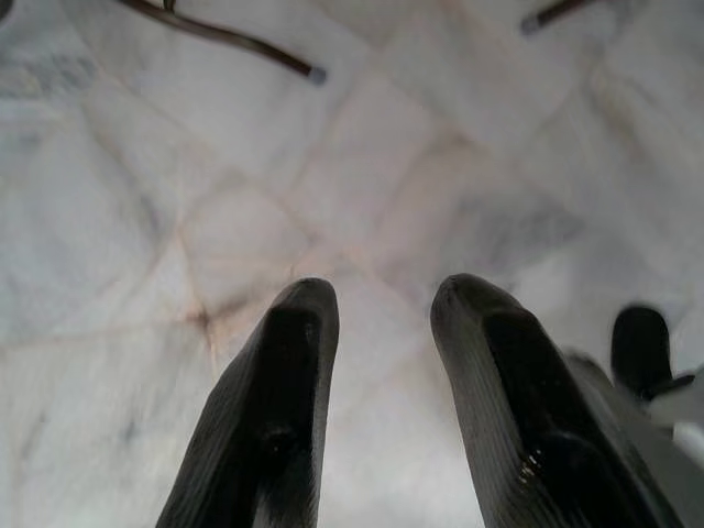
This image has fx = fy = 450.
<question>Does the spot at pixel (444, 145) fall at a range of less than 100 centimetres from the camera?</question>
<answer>yes</answer>
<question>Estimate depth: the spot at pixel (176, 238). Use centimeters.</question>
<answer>74.2</answer>
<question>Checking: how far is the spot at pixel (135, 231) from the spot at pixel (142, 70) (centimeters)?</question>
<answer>30.5</answer>
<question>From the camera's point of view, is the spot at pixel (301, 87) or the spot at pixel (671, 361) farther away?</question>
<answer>spot at pixel (301, 87)</answer>
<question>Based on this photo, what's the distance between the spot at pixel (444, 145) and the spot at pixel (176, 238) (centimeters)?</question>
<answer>45.9</answer>
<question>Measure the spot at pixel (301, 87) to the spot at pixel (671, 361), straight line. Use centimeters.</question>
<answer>69.2</answer>
